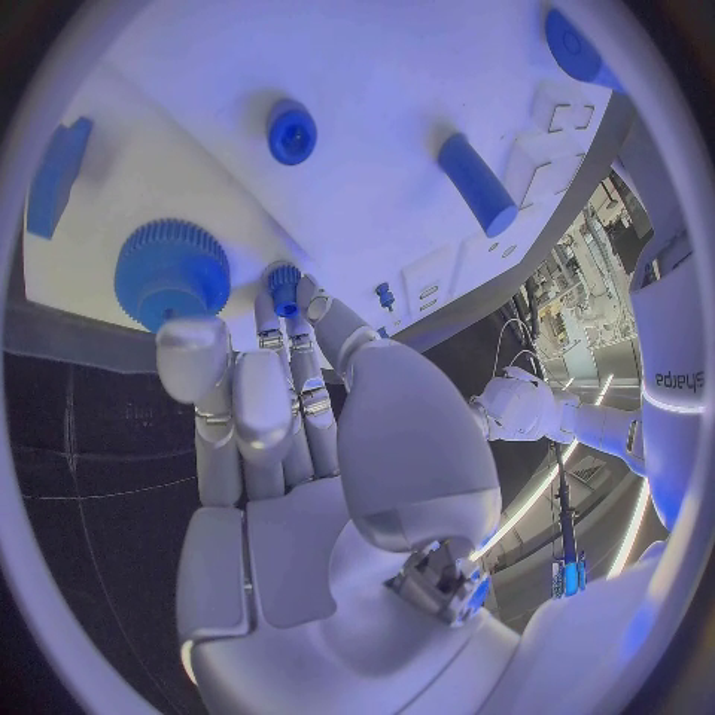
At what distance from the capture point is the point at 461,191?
0.067 metres

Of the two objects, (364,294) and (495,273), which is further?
(495,273)

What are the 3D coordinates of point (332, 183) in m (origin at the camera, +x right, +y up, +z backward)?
(-0.008, 0.059, -0.073)

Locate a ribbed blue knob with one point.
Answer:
(172, 271)

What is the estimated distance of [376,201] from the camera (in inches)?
3.55

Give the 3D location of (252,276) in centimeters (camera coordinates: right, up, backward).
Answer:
(-6.0, 4.0, -11.1)

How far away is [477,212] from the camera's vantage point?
64mm

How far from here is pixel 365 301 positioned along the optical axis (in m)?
0.198

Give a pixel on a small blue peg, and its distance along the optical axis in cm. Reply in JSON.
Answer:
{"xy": [285, 277], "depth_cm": 11.4}

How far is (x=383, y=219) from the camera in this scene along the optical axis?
104 mm

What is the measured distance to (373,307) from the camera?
0.707ft

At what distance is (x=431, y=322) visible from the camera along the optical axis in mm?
373

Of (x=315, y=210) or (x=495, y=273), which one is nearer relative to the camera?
(x=315, y=210)

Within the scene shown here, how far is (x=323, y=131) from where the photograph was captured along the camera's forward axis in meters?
0.053

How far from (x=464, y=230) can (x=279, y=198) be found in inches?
5.98

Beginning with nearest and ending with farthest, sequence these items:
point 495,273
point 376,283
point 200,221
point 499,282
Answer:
1. point 200,221
2. point 376,283
3. point 495,273
4. point 499,282

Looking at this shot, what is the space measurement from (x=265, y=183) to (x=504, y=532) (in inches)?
109.02

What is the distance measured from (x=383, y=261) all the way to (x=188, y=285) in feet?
0.431

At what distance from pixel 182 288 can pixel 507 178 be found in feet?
0.669
